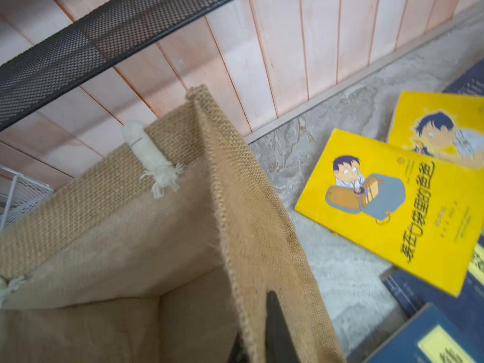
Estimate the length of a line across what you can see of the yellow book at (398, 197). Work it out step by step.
True span ≈ 14.0 cm
Opposite edges: (376, 253), (417, 153)
Apparent span = √((417 - 376)² + (253 - 153)²) = 108 px
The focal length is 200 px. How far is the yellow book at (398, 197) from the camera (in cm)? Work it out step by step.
Distance = focal length · true span / apparent span = 200 · 14.0 / 108 = 25.9 cm
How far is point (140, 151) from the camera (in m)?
0.097
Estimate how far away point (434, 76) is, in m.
0.364
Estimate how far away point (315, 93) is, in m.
0.422
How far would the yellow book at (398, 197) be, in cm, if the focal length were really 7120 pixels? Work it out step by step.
Distance = focal length · true span / apparent span = 7120 · 14.0 / 108 = 923.0 cm
